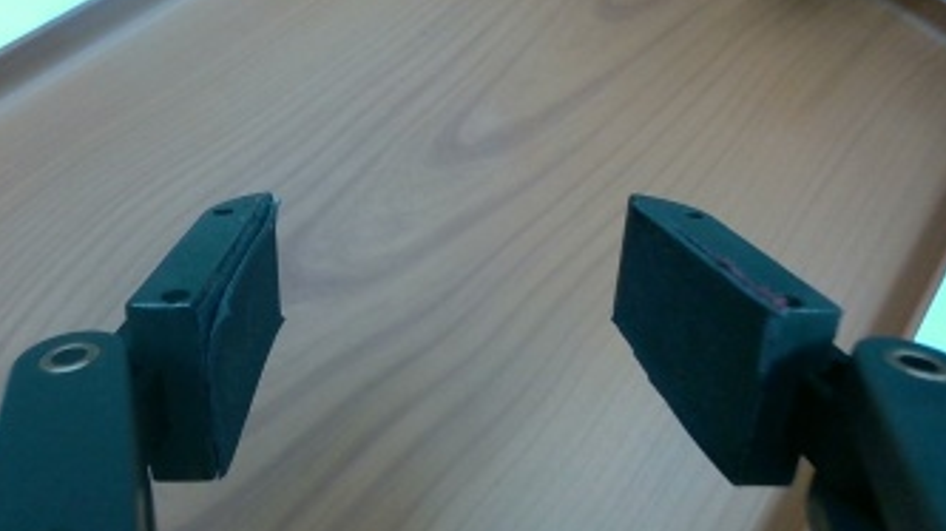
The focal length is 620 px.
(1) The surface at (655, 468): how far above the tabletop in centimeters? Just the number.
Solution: 0.0
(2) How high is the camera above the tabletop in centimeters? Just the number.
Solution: 17.3
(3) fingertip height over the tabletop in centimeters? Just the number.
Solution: 7.1
